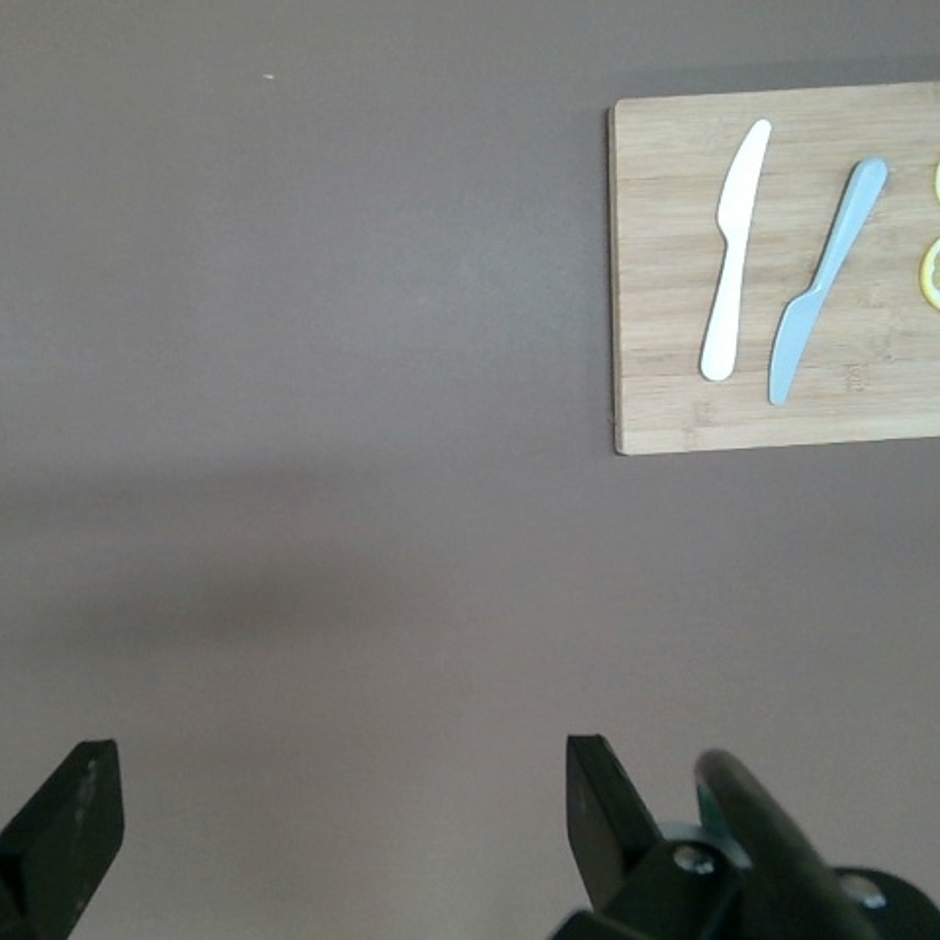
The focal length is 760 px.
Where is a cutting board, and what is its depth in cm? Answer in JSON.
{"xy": [893, 367], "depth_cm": 52.5}
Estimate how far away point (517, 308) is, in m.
0.527
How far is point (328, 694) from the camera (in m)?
0.564
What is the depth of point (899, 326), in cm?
52.0
